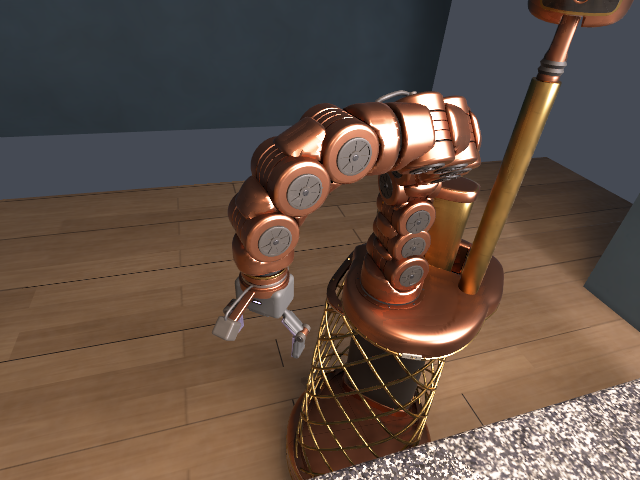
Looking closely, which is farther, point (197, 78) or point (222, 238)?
point (197, 78)

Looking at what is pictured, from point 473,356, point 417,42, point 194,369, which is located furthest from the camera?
point 417,42

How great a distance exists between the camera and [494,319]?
2290 millimetres

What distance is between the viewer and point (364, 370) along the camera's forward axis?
4.879 feet

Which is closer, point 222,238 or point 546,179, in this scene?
point 222,238

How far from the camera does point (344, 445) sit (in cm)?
143.1

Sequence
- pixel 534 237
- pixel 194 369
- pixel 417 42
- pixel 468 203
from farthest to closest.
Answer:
1. pixel 417 42
2. pixel 534 237
3. pixel 194 369
4. pixel 468 203

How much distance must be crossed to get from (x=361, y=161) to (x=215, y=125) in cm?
439.5

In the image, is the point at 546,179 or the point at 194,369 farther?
the point at 546,179

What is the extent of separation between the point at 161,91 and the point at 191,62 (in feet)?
1.447

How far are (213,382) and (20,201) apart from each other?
233.5 cm

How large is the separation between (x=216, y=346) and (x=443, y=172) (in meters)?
1.705

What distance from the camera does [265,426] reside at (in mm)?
1675

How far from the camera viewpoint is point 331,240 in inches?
111.64

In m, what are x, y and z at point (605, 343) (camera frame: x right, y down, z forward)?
(1.600, 0.580, 2.193)

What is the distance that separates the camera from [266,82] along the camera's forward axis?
438.6 centimetres

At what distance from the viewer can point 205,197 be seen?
321.8 centimetres

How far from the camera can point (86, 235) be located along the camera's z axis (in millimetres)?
2692

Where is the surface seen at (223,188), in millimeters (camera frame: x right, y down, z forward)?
(-829, -443, 3363)

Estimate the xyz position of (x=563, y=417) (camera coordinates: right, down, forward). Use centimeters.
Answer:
(50.3, 36.7, 80.8)

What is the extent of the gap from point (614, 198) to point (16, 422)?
15.398ft

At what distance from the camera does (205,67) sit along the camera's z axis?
4.115 metres

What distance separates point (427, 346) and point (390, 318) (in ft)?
0.336
